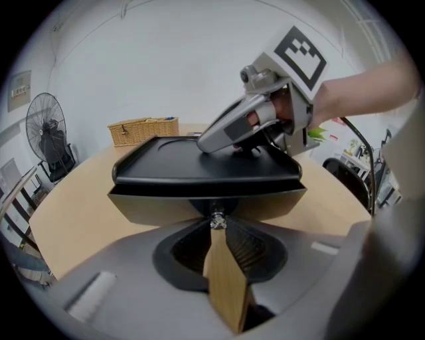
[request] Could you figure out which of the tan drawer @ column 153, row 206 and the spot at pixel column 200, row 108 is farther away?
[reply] The spot at pixel column 200, row 108
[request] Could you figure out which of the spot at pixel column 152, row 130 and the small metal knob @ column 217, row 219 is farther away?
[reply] The spot at pixel column 152, row 130
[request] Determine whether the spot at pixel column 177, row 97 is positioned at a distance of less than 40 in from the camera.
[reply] Yes
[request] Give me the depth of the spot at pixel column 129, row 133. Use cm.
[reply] 32.3 cm
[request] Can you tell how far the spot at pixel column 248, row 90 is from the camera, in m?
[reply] 0.114 m
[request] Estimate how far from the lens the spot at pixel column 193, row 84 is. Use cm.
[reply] 63.1 cm
